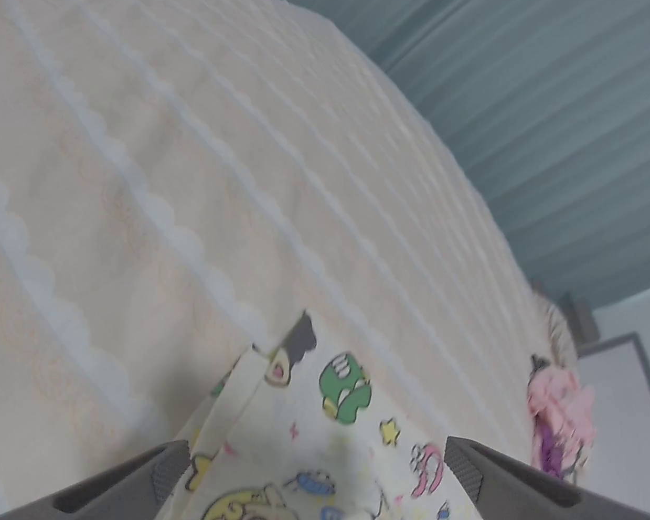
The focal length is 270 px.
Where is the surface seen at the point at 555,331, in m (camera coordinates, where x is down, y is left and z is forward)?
(0.260, -0.990, 0.927)

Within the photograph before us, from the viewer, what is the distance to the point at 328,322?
0.641 ft

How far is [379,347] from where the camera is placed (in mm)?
220

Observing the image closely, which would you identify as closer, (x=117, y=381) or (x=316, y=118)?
(x=117, y=381)

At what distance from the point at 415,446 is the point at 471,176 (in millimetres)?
1378

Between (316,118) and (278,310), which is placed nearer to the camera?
(278,310)

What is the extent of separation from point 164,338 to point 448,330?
0.31 meters

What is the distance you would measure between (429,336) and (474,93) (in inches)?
50.90

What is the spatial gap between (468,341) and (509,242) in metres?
1.28

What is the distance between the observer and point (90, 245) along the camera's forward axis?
0.375 ft

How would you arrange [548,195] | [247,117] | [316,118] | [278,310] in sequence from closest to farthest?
[278,310], [247,117], [316,118], [548,195]

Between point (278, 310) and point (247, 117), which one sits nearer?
point (278, 310)

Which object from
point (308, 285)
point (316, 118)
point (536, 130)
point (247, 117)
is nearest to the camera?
point (308, 285)

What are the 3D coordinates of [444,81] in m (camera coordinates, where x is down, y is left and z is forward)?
(-0.834, -0.537, 1.107)

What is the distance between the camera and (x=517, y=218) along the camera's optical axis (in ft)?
4.10

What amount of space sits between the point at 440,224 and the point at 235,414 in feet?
1.50

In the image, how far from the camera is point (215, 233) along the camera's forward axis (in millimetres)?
170

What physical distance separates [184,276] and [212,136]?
0.427 feet

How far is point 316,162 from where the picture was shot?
11.45 inches

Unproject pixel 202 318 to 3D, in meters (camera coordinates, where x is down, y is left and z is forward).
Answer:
(0.030, 0.067, 0.138)

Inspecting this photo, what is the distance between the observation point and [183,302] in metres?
0.14

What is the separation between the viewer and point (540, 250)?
126.3 cm

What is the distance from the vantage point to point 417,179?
503 mm
